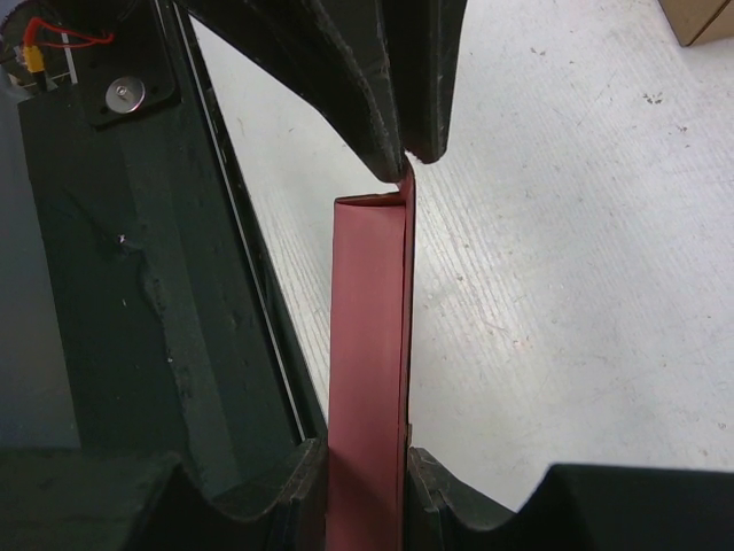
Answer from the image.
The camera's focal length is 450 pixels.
point [692, 269] camera depth: 0.25m
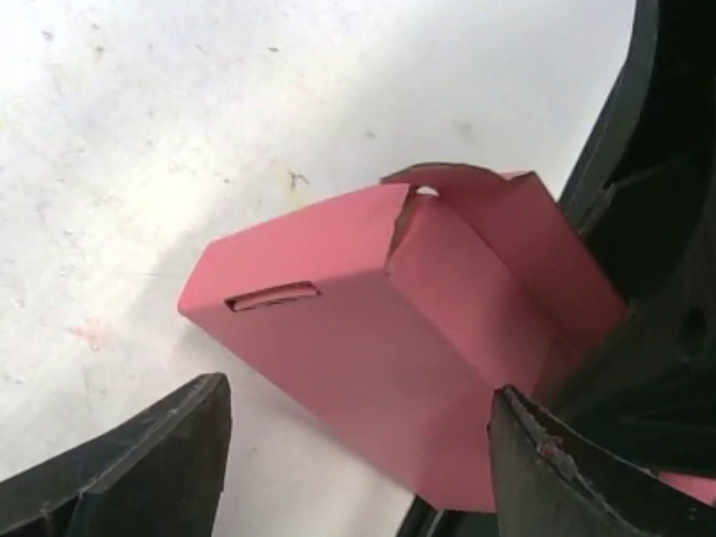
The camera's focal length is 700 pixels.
point [466, 310] camera depth: 0.16m
